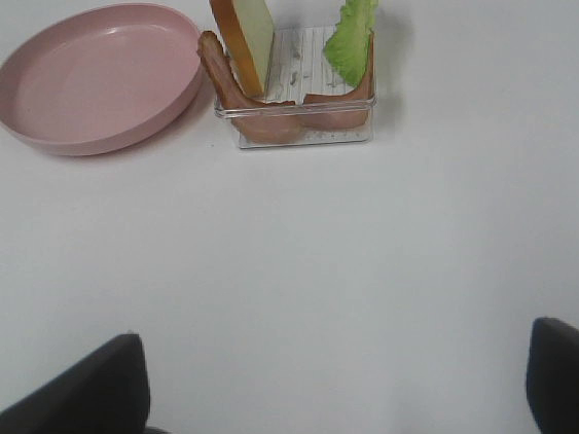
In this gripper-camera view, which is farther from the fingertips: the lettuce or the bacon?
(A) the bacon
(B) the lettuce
(B) the lettuce
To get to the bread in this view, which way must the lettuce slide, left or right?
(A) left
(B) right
(A) left
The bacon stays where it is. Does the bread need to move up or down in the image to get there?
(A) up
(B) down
(B) down
